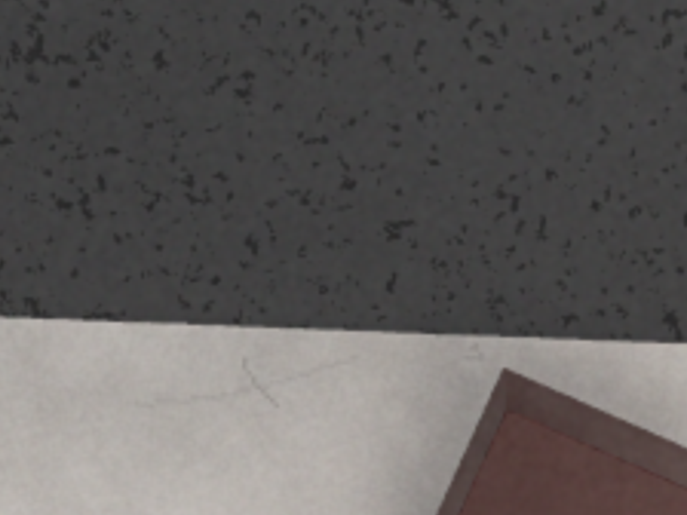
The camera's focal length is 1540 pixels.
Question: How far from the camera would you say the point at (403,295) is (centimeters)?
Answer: ~25.9 centimeters.

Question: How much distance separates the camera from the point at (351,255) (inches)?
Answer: ~10.2 inches.

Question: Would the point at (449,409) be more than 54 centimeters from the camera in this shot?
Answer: No.

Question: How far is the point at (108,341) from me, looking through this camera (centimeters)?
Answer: ~26.3 centimeters.

